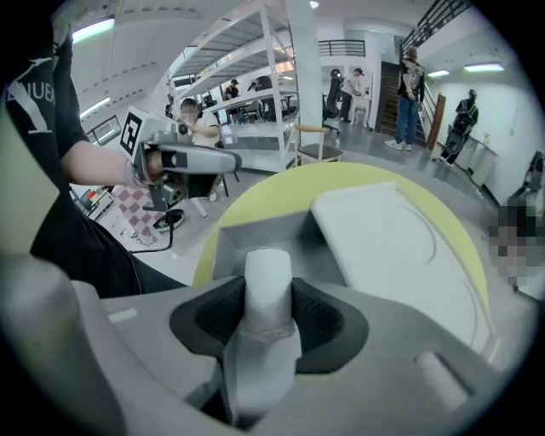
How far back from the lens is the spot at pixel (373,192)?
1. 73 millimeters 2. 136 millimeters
2
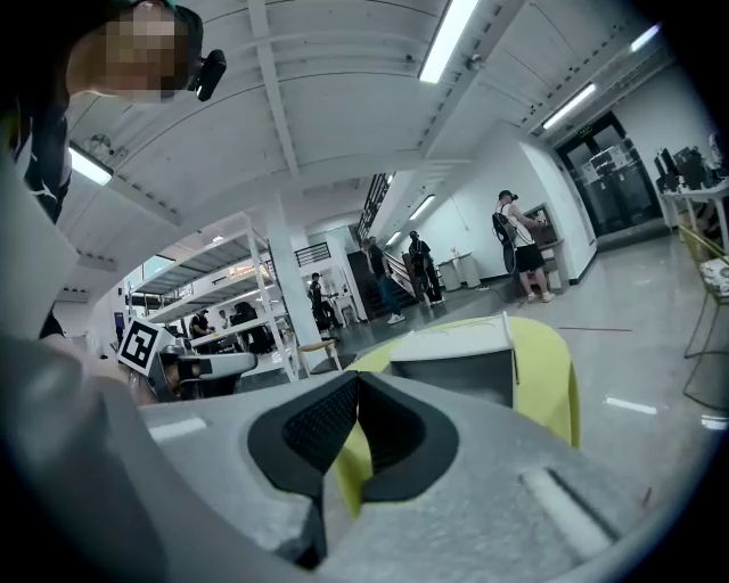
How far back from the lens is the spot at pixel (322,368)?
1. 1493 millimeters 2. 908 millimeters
1
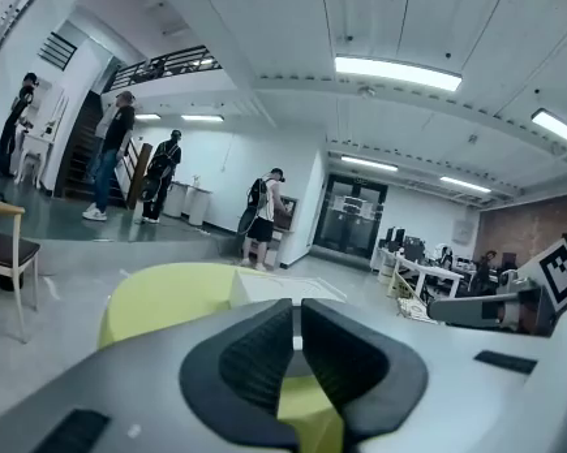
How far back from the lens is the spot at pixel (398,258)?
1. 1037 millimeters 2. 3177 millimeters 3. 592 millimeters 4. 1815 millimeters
2
